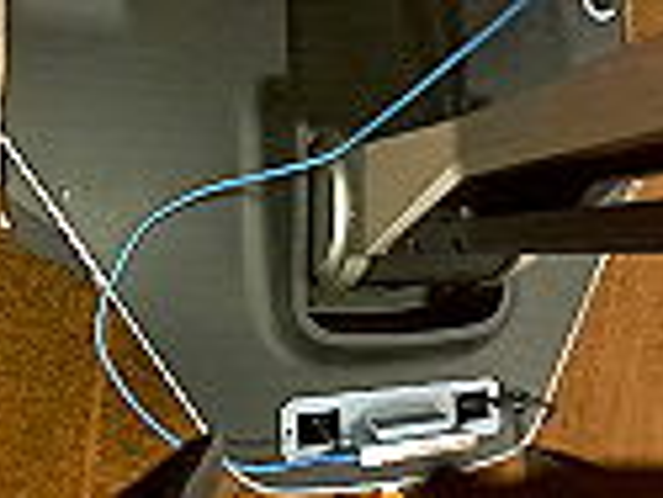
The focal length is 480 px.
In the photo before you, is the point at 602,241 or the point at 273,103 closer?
the point at 602,241

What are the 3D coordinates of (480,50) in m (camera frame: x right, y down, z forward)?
(0.149, -0.202, 0.503)

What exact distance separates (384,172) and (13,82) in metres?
0.29

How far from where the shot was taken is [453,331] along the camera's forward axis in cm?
44.5

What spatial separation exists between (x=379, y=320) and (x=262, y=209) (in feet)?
0.49

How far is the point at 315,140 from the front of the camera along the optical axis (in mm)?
369

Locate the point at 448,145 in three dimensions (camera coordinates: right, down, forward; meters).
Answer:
(0.063, -0.057, 0.271)

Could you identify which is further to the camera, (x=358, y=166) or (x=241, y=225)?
(x=241, y=225)

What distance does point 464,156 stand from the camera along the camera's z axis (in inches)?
10.35

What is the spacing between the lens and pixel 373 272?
35.4 centimetres

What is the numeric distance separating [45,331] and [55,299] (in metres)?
0.04

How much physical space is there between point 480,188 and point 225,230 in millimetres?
211

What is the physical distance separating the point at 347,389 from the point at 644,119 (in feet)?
1.06

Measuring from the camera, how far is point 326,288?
1.227ft

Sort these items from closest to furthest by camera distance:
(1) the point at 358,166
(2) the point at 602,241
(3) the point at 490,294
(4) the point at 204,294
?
(2) the point at 602,241 < (1) the point at 358,166 < (4) the point at 204,294 < (3) the point at 490,294

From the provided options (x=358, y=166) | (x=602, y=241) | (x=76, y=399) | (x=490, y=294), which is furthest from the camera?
(x=76, y=399)

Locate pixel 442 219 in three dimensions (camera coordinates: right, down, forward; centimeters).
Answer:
(6.5, -1.7, 29.3)

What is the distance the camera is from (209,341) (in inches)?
15.46

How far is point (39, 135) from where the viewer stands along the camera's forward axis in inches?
13.93

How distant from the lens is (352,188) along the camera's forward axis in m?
0.34

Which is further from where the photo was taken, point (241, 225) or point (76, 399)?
point (76, 399)

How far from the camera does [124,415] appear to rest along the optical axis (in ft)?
2.17
